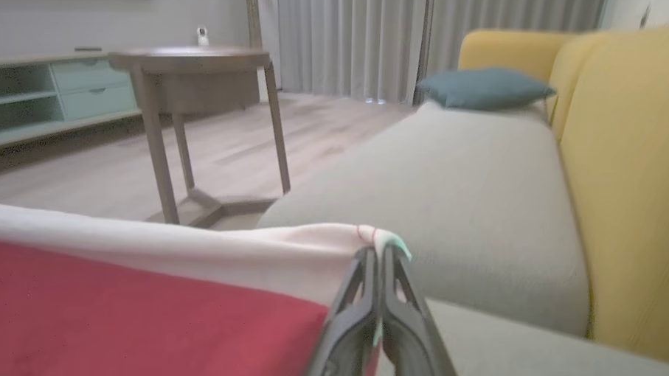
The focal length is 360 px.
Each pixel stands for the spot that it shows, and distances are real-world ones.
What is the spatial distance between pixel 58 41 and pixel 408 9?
267.6cm

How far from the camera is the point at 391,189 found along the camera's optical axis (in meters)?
0.670

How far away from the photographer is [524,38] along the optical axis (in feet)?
7.802

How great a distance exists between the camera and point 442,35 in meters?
3.401

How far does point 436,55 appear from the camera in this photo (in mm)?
3479

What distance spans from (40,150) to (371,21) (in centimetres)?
284.4

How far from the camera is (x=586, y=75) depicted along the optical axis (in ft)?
3.582

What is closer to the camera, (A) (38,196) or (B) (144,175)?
(A) (38,196)

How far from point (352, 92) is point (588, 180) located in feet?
11.287

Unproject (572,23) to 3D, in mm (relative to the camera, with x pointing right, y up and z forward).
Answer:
(1957, 1371, 2918)

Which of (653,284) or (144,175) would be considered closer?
(653,284)

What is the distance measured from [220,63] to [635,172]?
986 mm

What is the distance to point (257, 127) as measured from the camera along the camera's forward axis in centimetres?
273.2

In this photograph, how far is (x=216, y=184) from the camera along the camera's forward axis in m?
1.710

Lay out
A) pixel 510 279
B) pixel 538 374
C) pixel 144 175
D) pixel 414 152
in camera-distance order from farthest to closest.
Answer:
pixel 144 175
pixel 414 152
pixel 510 279
pixel 538 374

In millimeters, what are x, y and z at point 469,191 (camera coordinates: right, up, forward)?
(253, -5, 661)

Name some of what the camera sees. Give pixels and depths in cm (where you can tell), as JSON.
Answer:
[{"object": "blue pillow", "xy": [485, 88], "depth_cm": 149.7}, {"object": "garment", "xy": [94, 332]}, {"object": "wooden side table", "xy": [202, 91], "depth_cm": 108.6}]

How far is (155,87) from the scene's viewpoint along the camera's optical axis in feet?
3.488
